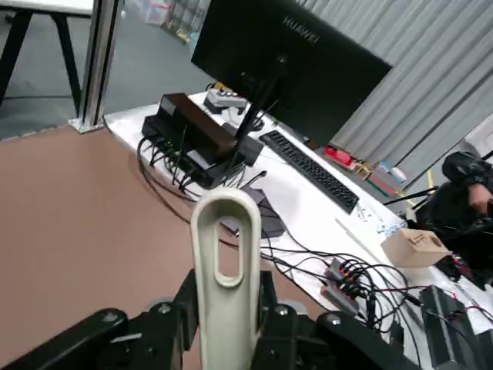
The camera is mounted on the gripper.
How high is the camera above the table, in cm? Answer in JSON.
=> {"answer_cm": 51.7}
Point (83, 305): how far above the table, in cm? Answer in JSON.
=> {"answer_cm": 0.0}
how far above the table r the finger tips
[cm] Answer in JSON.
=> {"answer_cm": 38.8}
